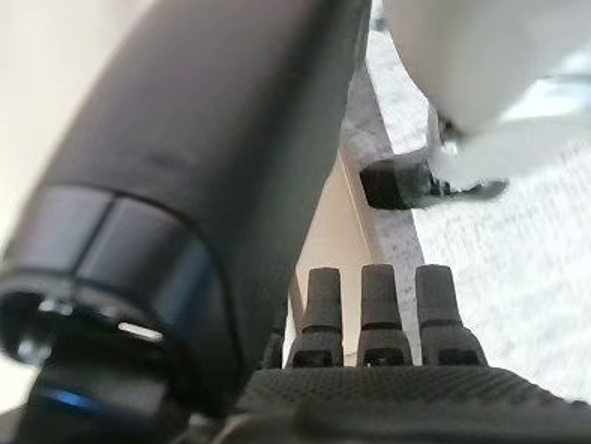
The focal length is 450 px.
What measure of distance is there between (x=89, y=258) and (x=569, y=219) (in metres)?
0.629

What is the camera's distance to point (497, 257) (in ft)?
1.923

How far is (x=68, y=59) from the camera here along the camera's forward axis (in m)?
0.398

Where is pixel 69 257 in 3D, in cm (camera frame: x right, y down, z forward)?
(-2.5, 0.4, 5.2)

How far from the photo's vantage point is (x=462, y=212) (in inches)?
23.75

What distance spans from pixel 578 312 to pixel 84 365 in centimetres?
63.3

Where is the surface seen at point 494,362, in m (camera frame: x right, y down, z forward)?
(0.263, 0.186, 0.580)

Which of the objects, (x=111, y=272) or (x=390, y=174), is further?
(x=390, y=174)

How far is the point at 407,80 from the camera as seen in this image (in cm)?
63.6

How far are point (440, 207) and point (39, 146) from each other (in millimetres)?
469

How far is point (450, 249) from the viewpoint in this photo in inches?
23.86

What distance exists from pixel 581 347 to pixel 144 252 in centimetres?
64.1

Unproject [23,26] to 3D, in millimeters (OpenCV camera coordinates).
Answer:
(-222, -159, 391)

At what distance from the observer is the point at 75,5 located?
0.416 m

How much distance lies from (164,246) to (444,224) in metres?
0.599

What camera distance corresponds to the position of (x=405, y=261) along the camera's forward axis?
62.5 centimetres

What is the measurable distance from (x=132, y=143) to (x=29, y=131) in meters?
0.368

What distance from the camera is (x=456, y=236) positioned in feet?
1.983

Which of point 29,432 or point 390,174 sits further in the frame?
point 390,174

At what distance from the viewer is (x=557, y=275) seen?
1.845 feet
